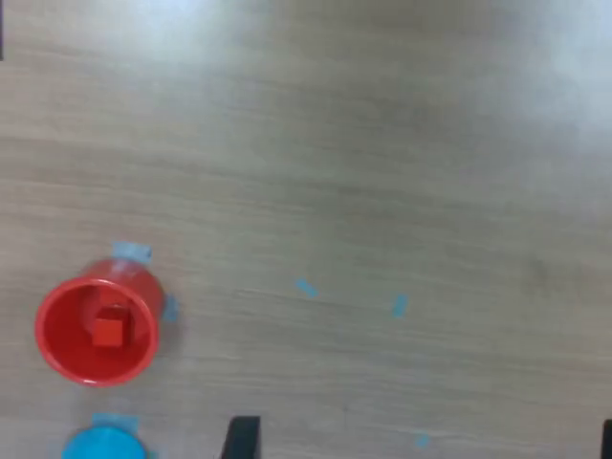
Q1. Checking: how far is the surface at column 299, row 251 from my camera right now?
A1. That's 53.8 cm.

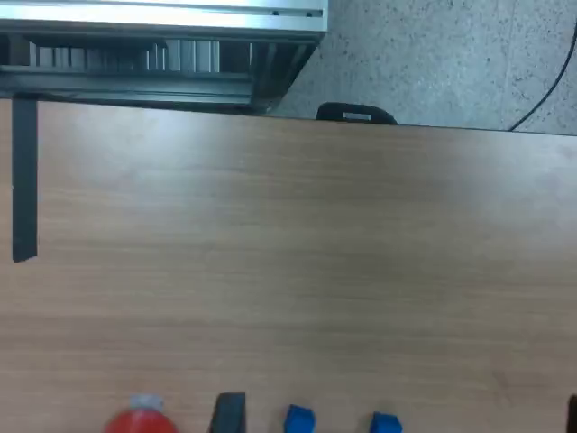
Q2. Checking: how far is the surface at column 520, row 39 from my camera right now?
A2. That's 129.4 cm.

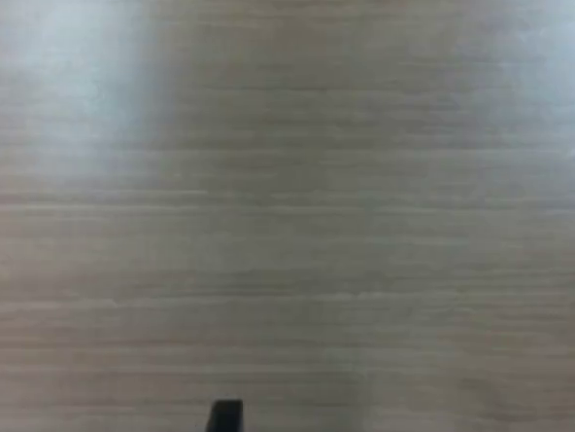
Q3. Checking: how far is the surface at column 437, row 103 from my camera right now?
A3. That's 22.2 cm.

